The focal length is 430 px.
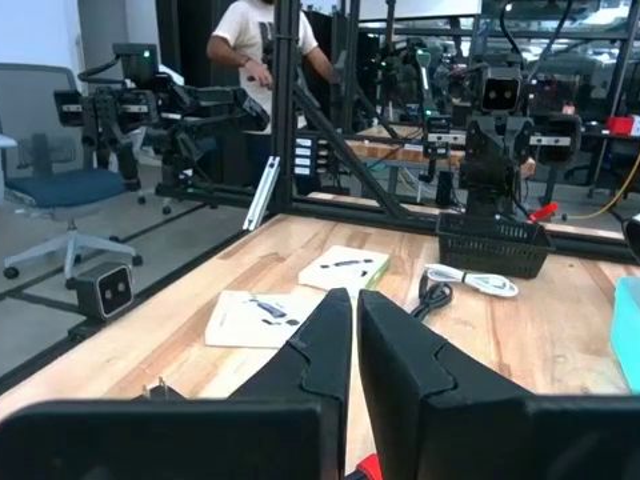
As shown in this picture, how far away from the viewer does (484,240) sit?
59.3cm

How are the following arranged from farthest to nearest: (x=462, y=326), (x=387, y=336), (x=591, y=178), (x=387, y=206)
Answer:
1. (x=591, y=178)
2. (x=387, y=206)
3. (x=462, y=326)
4. (x=387, y=336)

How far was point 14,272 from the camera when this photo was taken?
2490 mm

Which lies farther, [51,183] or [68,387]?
[51,183]

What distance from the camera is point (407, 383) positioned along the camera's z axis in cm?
6.9

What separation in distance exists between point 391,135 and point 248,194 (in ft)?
3.802

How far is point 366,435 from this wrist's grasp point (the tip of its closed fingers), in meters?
0.251

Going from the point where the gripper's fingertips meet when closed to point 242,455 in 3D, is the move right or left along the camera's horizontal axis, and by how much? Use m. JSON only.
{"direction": "left", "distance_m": 0.017}

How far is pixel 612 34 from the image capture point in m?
3.492

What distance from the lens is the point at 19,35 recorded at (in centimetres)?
297.3

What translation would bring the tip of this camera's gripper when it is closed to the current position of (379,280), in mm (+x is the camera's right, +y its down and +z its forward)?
(67, 35, 454)

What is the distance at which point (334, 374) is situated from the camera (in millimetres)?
65

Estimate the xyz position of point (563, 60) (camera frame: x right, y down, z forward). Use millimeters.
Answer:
(2081, -1533, 3636)

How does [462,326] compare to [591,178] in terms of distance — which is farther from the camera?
[591,178]

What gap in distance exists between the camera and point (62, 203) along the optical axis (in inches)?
81.76

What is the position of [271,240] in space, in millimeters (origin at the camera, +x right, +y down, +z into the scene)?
(-76, 1, 674)

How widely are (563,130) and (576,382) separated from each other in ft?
1.022

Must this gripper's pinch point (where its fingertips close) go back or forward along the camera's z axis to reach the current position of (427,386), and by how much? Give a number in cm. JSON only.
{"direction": "back", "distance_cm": 4.6}

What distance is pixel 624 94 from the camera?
3.585 metres

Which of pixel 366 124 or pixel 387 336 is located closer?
pixel 387 336

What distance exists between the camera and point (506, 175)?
0.676m

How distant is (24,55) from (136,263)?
5.888 feet

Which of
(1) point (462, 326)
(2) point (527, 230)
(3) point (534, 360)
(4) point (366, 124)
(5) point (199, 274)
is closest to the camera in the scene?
(3) point (534, 360)

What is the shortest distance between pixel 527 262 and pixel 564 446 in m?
0.607

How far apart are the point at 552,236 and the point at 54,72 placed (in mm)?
2440

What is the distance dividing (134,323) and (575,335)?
0.460 metres

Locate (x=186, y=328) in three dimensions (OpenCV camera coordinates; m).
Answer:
(-0.133, 0.088, 0.428)
